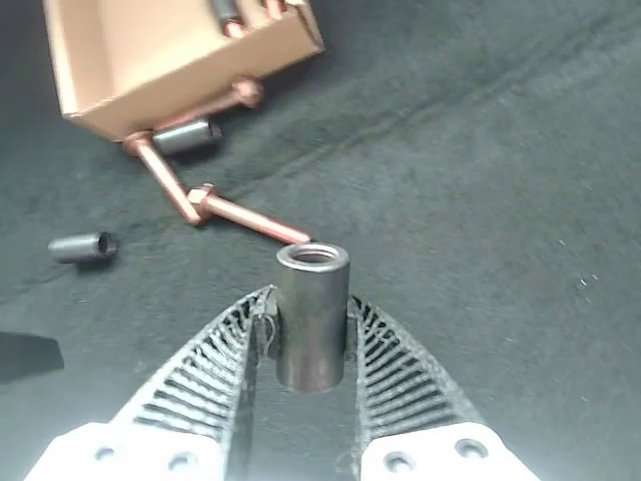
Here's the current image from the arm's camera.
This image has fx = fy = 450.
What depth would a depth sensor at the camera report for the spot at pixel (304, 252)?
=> 12.8 centimetres
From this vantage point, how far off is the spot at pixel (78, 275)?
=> 30.0 centimetres
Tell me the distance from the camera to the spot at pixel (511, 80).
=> 23.2 centimetres
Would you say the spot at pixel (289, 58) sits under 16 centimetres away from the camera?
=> No
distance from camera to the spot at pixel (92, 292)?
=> 29.6 centimetres
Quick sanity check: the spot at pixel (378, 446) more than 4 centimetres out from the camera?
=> Yes
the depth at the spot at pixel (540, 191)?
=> 21.7 centimetres
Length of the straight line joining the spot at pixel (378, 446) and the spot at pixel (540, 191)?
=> 17.8 centimetres
